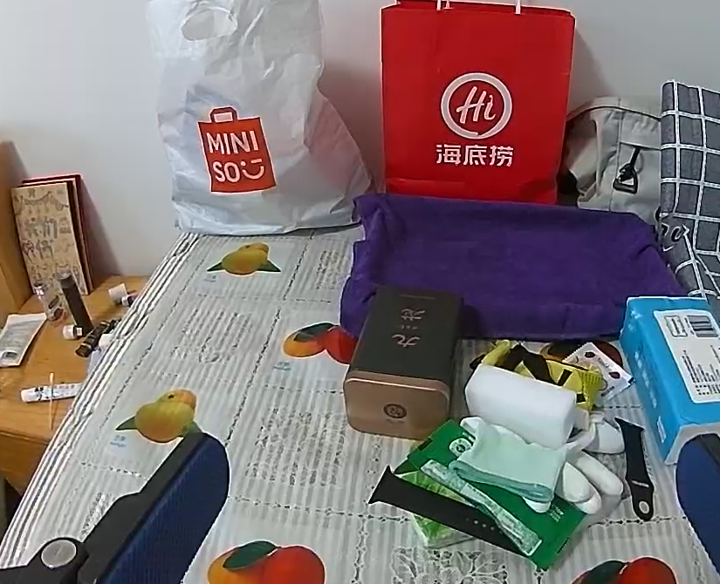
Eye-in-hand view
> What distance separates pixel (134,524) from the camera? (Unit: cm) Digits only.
7.9
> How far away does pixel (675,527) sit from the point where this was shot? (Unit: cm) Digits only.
32.5
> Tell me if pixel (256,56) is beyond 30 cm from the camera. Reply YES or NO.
YES.
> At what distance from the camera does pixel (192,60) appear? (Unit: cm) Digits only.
53.0
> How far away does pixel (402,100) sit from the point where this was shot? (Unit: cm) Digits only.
62.0
